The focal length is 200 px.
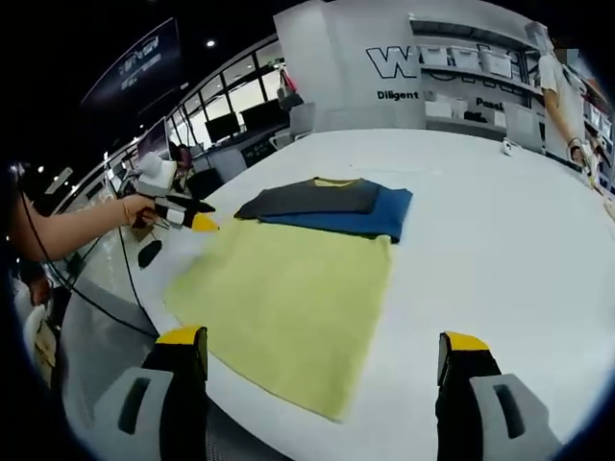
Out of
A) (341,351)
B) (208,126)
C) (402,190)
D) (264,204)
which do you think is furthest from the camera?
(208,126)

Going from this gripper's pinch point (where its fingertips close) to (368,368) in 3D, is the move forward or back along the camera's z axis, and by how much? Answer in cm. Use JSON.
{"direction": "forward", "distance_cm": 3.0}

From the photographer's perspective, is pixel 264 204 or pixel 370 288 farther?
pixel 264 204

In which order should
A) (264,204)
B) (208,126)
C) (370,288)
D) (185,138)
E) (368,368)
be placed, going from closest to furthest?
1. (368,368)
2. (370,288)
3. (264,204)
4. (208,126)
5. (185,138)

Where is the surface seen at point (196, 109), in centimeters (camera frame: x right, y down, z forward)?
(-316.5, -336.3, 366.8)

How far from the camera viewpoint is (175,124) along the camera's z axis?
416.3cm

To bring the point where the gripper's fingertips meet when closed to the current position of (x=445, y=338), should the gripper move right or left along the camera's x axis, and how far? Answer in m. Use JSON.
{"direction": "right", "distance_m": 0.056}

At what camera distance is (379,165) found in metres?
0.513

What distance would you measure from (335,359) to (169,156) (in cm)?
79.2

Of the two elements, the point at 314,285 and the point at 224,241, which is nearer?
the point at 314,285

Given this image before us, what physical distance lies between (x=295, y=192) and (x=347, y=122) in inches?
35.56

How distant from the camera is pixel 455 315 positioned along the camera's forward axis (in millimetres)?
171

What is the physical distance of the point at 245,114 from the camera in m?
3.166

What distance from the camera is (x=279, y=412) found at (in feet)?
0.445

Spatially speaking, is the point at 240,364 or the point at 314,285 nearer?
the point at 240,364

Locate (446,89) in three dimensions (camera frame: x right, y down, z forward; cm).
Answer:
(150.4, -179.7, 154.1)

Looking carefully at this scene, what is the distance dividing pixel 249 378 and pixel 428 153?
2.327 ft

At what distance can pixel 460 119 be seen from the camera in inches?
50.88

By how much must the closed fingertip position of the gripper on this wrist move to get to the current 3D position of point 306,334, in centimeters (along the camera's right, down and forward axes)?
(-2.6, 4.5, 7.2)

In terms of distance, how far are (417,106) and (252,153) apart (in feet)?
6.878

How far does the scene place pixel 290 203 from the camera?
0.426m

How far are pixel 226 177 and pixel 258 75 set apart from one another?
2339 millimetres

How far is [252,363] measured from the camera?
18.1 cm

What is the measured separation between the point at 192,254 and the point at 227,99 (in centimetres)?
454.0

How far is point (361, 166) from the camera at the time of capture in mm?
528

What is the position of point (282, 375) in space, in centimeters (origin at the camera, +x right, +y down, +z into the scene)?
(-3.8, 13.4, 16.7)

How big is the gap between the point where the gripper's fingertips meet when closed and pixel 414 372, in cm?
10.1
